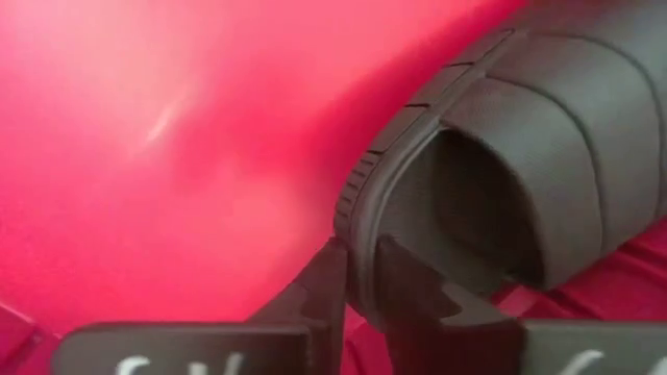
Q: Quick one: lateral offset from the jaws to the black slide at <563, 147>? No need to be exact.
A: 2 inches to the right
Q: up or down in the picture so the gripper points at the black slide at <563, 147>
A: up
